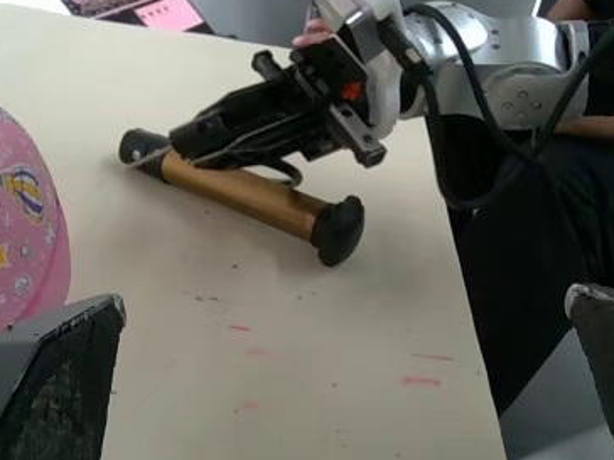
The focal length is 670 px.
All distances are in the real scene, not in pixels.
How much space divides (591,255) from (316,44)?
2.137 ft

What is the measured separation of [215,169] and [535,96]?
0.630 ft

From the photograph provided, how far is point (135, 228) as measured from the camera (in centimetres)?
42.4

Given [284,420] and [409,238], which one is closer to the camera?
[284,420]

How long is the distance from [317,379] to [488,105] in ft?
0.58

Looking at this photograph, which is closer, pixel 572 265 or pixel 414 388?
pixel 414 388

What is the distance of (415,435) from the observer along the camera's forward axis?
0.31 metres

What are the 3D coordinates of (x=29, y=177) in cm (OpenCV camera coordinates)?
(-9.5, -1.8, 22.5)

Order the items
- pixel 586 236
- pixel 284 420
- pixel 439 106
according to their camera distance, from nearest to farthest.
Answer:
pixel 284 420, pixel 439 106, pixel 586 236

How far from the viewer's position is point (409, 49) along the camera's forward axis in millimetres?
323

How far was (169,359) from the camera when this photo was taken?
1.089 feet

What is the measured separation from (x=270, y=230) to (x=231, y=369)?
0.13 meters

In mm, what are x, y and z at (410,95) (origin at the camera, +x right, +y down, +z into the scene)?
(54, -71, 351)

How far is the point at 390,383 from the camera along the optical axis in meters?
0.34

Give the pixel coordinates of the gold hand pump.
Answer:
(243, 196)

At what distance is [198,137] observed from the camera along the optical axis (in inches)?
15.01

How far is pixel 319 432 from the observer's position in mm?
305

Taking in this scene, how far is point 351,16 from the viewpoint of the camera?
31.7cm
